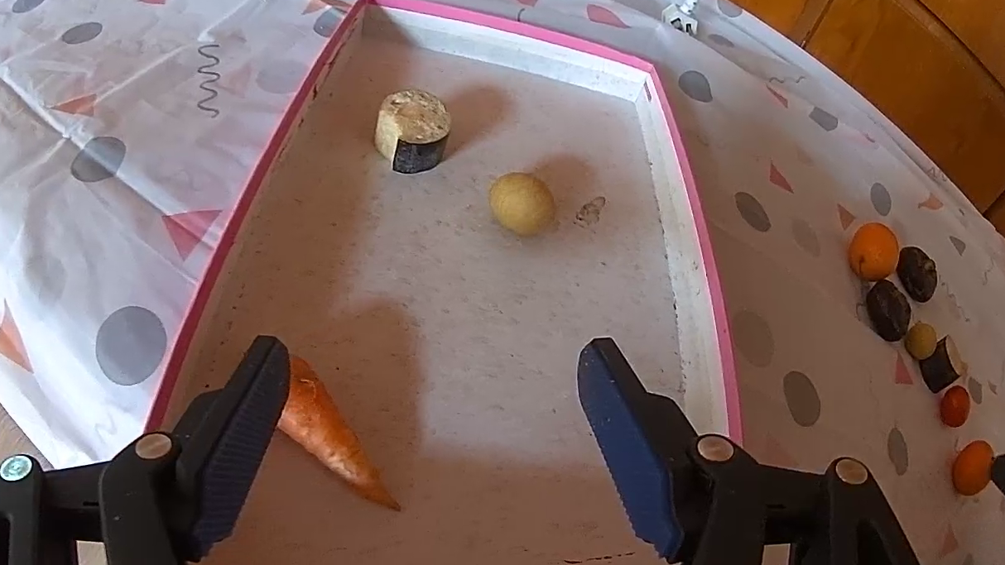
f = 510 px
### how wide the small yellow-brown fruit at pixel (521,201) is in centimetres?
2.5 centimetres wide.

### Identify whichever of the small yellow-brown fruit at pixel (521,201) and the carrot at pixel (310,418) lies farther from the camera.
The small yellow-brown fruit, I'd say.

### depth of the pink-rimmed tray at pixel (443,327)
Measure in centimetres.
18.3 centimetres or so.

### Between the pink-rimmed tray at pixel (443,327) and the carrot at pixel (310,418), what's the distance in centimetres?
Looks like 6.3 centimetres.

